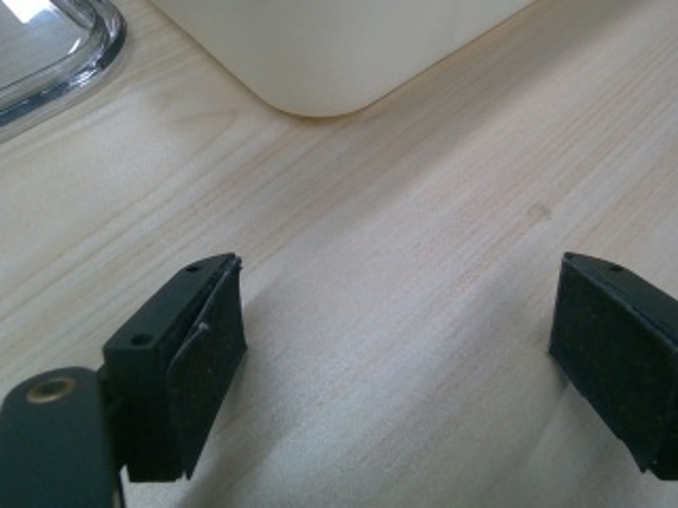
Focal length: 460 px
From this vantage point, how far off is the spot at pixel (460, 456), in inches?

3.8 inches from the camera.

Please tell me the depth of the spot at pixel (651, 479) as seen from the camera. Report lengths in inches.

It's roughly 3.5 inches from the lens.

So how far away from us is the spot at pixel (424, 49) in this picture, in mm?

141 millimetres.

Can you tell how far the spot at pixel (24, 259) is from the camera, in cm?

Looks like 12.1 centimetres.

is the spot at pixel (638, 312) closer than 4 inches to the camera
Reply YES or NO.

YES.

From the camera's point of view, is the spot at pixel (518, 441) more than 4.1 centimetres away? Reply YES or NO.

YES.

